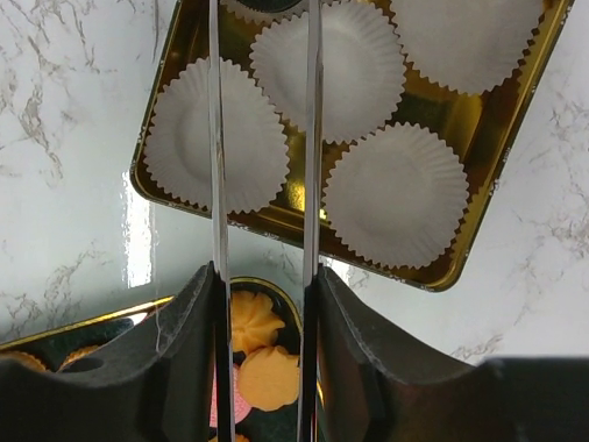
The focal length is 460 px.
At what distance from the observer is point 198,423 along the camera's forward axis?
0.323 ft

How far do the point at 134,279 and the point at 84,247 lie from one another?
0.120ft

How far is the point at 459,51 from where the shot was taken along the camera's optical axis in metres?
0.233

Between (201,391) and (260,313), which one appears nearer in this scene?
(201,391)

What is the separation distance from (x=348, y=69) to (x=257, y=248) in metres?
0.115

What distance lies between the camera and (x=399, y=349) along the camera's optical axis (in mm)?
83

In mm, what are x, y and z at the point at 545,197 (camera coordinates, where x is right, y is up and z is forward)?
(150, 14, 277)

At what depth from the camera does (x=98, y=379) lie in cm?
6.2

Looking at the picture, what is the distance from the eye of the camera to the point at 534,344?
295mm

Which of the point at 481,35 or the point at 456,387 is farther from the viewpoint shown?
the point at 481,35

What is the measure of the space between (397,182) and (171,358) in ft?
0.634

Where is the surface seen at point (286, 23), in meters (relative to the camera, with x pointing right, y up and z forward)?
(-0.004, 0.098, 0.223)

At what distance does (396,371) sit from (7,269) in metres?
0.283

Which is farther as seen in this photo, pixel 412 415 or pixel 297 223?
pixel 297 223

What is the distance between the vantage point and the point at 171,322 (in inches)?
3.79

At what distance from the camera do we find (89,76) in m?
0.255

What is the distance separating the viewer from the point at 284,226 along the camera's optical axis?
0.243 meters

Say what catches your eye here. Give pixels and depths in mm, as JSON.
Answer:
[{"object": "tin", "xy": [460, 121], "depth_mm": 246}]
